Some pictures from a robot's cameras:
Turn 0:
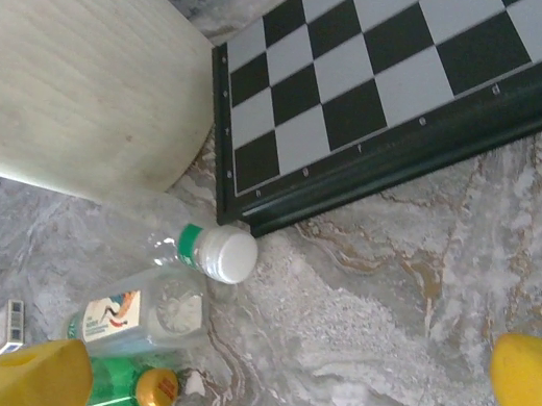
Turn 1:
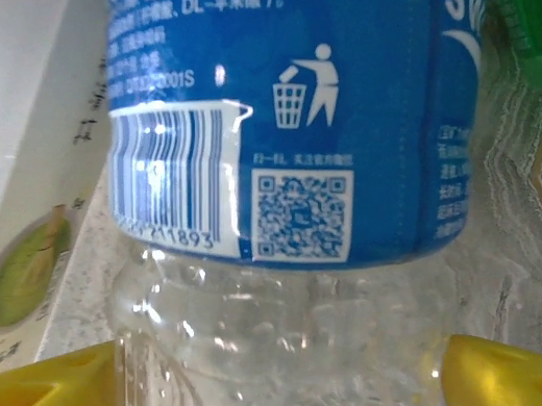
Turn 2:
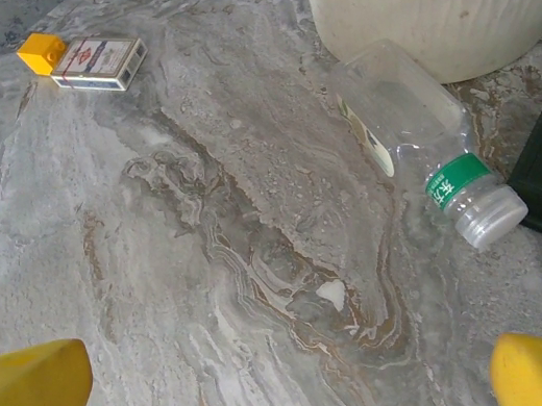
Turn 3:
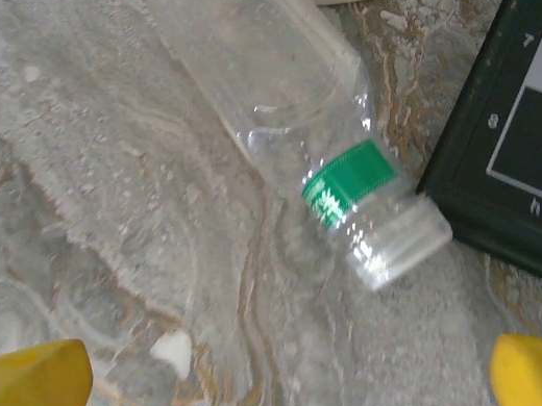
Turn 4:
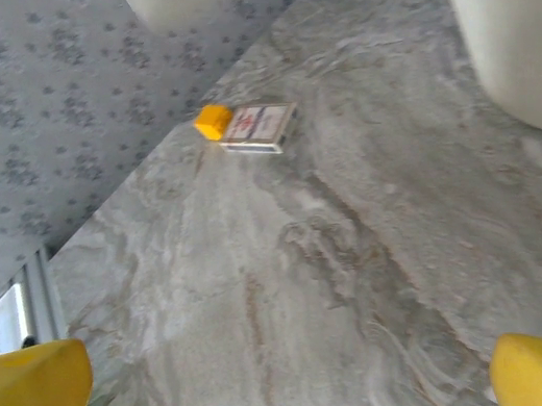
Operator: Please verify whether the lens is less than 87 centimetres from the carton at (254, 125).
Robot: Yes.
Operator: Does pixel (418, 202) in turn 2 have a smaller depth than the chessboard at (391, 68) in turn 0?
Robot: No.
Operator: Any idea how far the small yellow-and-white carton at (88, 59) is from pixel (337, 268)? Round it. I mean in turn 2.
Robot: About 35 centimetres.
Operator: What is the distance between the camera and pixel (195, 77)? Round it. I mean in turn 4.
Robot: About 64 centimetres.
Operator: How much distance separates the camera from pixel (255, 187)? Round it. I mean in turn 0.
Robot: About 29 centimetres.
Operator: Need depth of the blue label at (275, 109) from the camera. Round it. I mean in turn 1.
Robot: About 5 centimetres.
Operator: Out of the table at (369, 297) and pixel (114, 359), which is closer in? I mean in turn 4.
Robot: The table at (369, 297).
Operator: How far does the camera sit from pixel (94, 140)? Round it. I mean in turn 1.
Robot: About 9 centimetres.
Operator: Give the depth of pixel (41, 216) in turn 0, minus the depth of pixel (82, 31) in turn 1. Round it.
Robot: 51 centimetres.
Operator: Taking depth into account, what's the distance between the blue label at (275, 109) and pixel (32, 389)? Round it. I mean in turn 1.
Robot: About 7 centimetres.
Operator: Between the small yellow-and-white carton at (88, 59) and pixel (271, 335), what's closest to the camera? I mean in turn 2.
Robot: Pixel (271, 335).
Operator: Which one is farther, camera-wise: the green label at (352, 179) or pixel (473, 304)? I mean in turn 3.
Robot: Pixel (473, 304).
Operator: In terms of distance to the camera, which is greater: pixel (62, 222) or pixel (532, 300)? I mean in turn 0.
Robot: Pixel (62, 222).
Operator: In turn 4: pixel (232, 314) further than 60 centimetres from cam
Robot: No.
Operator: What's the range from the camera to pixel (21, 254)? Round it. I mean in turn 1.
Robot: About 8 centimetres.
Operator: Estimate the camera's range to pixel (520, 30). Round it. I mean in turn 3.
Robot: About 16 centimetres.
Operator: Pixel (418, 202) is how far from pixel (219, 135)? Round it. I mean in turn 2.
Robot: About 18 centimetres.
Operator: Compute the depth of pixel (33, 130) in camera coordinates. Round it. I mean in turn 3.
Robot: About 23 centimetres.
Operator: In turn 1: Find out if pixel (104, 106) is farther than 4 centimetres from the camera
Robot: Yes.
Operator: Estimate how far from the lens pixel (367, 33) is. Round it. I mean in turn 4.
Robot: About 48 centimetres.
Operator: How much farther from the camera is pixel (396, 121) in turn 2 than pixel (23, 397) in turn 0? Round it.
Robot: 19 centimetres.
